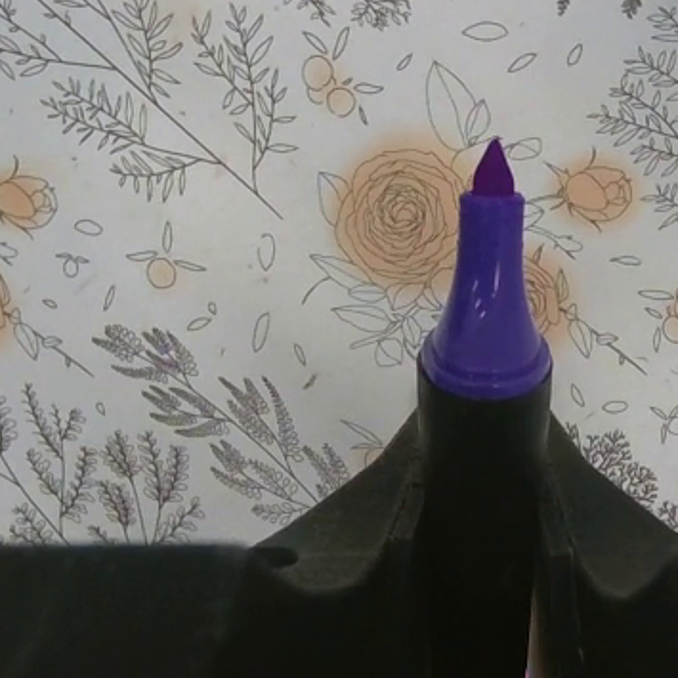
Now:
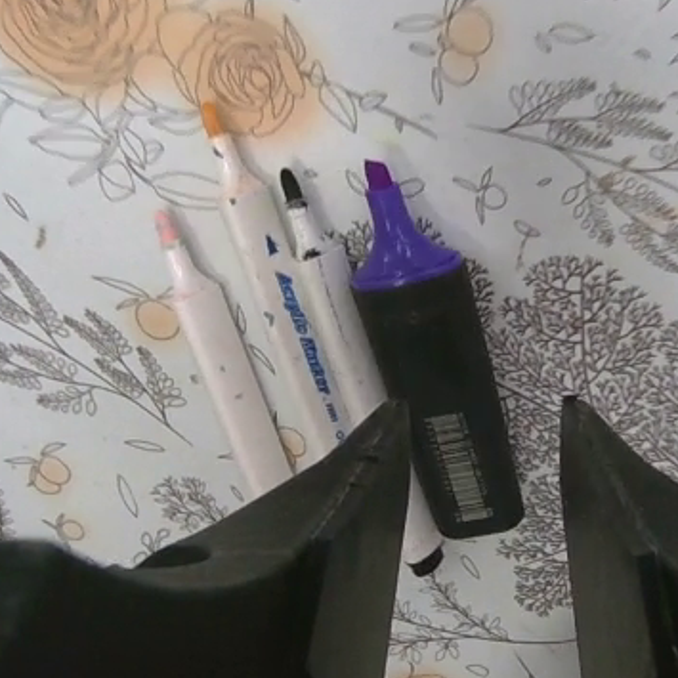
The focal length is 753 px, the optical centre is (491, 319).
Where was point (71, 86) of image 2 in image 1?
[380, 278]
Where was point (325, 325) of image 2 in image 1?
hidden
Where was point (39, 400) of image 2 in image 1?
[254, 508]
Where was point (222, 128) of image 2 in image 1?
hidden
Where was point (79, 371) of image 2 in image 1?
[298, 491]
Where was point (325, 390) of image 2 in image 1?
hidden
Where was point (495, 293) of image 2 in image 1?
[658, 496]
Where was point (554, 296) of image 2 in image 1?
out of view
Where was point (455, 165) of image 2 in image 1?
[654, 397]
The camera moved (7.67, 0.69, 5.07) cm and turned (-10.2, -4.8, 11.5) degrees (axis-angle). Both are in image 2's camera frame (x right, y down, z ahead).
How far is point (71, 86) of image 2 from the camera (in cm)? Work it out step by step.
Match in image 1: (380, 278)
Lens distortion: small
Corrected for the turn = (380, 278) rotated by (10.2, 4.8, -11.5) degrees = (422, 160)
Shift in x = 422 − 71 = 351 px
Pixels from centre = 422 − 491 = -69 px
Depth = (focal length × move right − pixels from centre × move ahead) / shift = (753 × 7.67 − (-69) × 5.07) / 351 = (5775.51 − (-349.83)) / 351 = 6125.34 / 351 = 17.5 cm
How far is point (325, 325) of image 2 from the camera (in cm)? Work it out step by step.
Match in image 1: hidden, so can't triangulate
Depth by eye ≈ 17.9 cm
